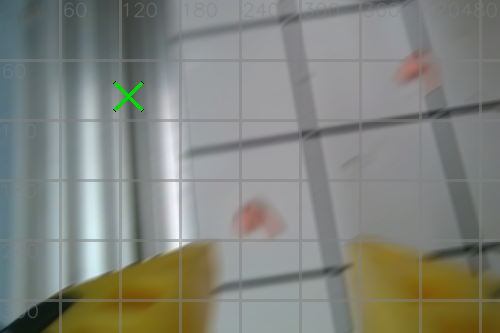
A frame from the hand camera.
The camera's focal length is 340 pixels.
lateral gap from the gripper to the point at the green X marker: 12.2 cm left.
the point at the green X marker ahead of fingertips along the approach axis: 19.3 cm.
